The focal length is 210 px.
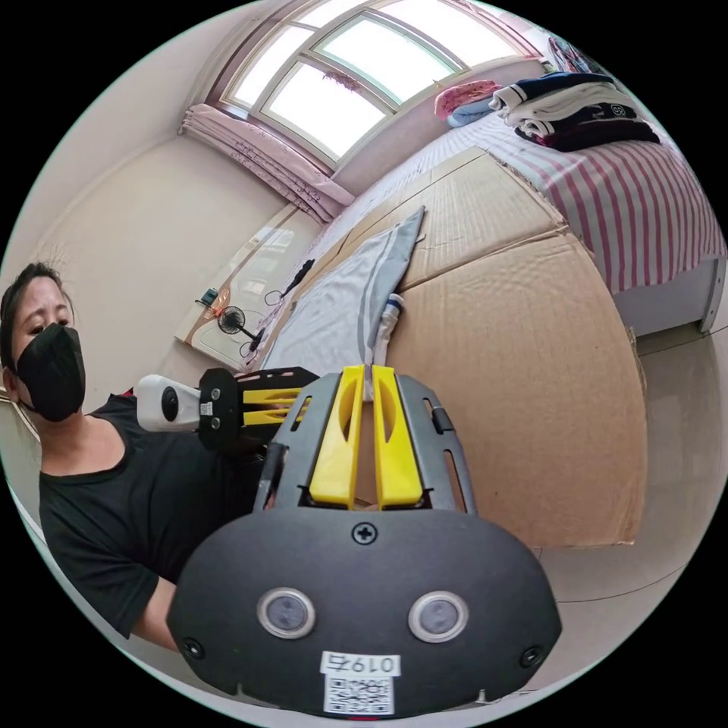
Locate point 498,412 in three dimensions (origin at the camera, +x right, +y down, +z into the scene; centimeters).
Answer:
(12.5, 4.3, 17.6)

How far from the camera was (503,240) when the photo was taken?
9.56 inches

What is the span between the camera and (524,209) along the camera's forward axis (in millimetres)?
230

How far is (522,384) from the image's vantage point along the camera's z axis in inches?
6.60

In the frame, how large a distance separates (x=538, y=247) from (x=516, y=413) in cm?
21.8

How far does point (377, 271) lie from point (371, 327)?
0.185 meters

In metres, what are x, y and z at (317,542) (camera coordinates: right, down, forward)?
(-0.013, 0.044, 0.042)

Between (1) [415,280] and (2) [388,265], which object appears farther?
(2) [388,265]

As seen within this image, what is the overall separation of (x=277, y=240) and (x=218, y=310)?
142.6 cm

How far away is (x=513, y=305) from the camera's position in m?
0.203

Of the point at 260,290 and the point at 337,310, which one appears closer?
the point at 337,310

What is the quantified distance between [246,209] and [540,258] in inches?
147.85

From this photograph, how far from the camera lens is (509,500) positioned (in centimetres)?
13.3

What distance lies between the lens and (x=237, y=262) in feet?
7.183

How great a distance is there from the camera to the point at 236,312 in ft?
5.417

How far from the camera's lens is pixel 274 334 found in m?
1.312

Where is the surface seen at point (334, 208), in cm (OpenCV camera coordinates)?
(-53.3, -255.2, 281.1)

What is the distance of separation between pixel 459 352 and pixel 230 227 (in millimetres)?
3455

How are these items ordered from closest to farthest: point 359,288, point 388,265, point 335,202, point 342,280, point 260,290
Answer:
1. point 388,265
2. point 359,288
3. point 342,280
4. point 260,290
5. point 335,202

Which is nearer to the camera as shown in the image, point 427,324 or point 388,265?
point 427,324

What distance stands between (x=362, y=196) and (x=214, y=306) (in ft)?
7.758

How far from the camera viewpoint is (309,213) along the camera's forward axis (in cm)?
284.8

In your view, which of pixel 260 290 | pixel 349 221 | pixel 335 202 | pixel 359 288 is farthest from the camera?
pixel 335 202
